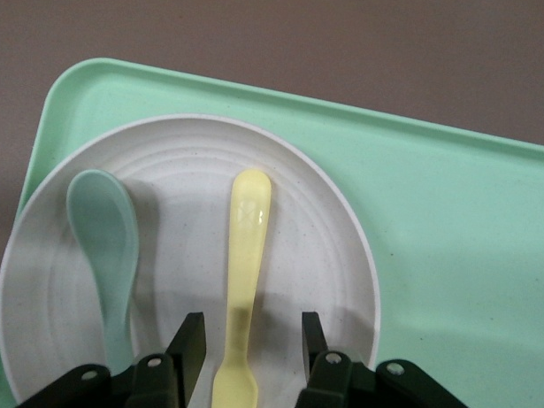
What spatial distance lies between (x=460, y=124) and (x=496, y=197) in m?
0.046

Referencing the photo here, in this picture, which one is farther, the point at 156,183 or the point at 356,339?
the point at 156,183

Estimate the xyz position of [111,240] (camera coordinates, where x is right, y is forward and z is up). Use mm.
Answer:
(-87, 185, -20)

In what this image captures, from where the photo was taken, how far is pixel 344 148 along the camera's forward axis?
0.650 ft

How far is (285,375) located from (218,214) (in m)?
0.099

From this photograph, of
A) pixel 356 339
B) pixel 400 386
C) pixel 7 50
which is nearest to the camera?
pixel 400 386

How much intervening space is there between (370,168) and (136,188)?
0.136 m

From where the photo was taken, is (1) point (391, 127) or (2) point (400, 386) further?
(1) point (391, 127)

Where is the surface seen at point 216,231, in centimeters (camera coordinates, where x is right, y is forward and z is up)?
(-3.2, 19.9, -1.6)

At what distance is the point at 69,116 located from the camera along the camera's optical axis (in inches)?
8.25

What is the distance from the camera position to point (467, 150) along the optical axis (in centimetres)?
19.2

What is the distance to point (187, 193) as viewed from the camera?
0.654 ft

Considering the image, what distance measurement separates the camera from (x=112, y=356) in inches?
6.94

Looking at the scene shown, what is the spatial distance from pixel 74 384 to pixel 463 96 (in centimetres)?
22.6

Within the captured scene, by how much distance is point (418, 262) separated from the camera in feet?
0.625

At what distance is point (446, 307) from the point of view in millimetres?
188

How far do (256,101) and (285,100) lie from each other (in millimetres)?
18

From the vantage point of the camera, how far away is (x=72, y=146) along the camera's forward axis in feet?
0.689

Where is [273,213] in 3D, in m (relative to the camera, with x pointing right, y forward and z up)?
(0.001, 0.197, -0.006)

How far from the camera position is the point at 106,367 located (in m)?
0.113

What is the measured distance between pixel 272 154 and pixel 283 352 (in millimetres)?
111

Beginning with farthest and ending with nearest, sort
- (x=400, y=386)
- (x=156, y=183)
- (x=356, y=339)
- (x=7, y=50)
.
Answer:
(x=7, y=50) → (x=156, y=183) → (x=356, y=339) → (x=400, y=386)
